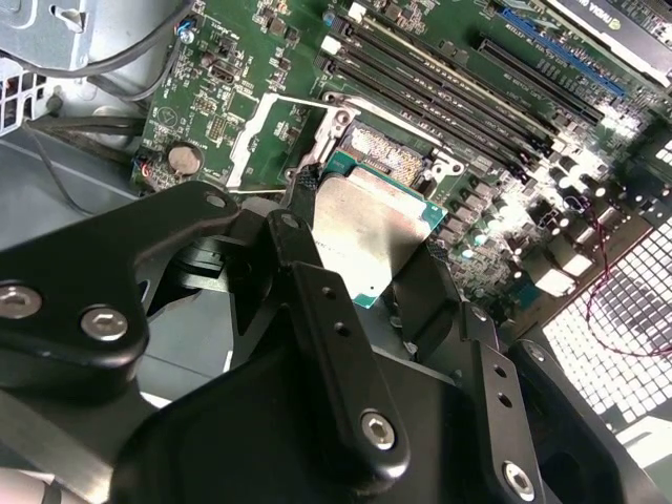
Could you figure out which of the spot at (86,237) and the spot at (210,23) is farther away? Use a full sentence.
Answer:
Of the spot at (86,237) and the spot at (210,23), the more remote from the camera is the spot at (210,23).
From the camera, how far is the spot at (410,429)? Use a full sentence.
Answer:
The distance between the lens and the spot at (410,429) is 3 inches.
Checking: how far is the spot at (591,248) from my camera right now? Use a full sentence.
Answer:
The spot at (591,248) appears at a camera distance of 11 inches.
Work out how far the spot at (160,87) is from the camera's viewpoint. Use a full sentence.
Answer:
From the viewpoint of this photo, the spot at (160,87) is 10 inches away.
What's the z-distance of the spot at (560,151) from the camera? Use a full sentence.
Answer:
The distance from the camera to the spot at (560,151) is 10 inches.
